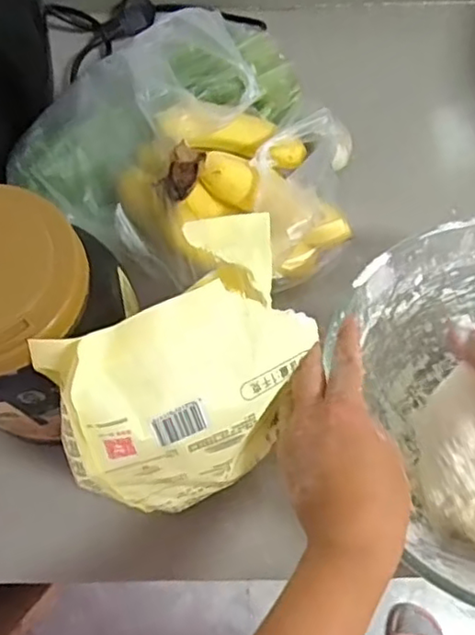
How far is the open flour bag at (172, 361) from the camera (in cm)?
39.2
